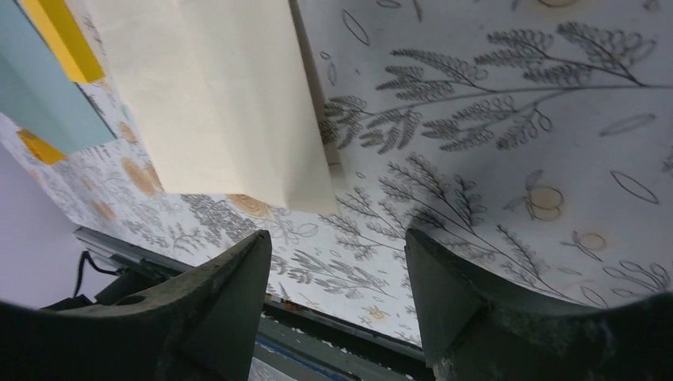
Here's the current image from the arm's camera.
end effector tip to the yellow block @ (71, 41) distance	19.9 centimetres.
